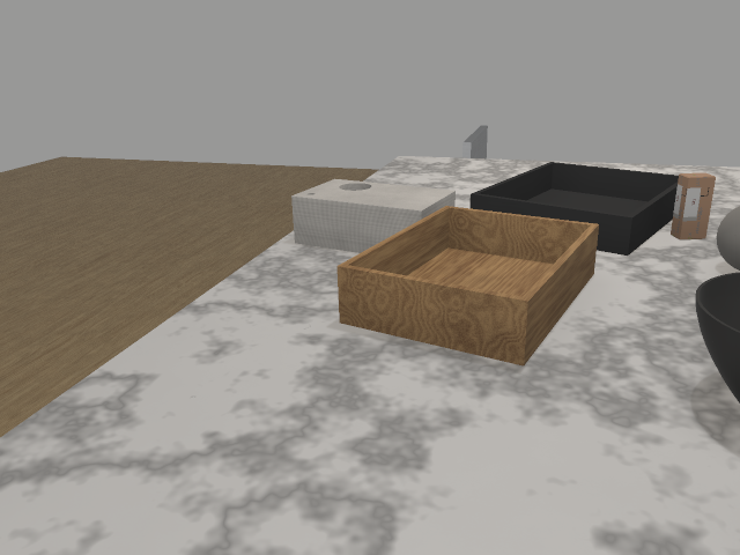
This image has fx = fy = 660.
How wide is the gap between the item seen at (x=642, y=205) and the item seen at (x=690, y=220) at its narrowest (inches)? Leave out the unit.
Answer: 0.5
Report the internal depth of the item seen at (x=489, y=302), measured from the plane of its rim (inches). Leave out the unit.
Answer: 1.5
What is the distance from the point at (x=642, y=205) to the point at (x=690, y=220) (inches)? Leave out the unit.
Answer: 4.6
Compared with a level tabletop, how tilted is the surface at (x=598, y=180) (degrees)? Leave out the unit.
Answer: 90
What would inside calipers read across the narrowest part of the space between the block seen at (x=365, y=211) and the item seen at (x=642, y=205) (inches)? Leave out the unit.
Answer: 1.5
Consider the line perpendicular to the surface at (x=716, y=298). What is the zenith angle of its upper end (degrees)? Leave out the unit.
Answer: 73
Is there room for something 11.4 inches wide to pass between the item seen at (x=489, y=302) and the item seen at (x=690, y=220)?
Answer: Nope
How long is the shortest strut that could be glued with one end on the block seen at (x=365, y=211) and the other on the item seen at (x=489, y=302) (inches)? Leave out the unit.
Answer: 0.2
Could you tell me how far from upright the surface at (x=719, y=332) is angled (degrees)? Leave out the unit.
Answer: 11
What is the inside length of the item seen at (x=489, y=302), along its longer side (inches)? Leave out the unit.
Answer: 6.5
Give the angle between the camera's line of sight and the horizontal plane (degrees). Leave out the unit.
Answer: 21
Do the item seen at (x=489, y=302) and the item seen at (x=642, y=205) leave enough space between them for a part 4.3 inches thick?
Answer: Nope
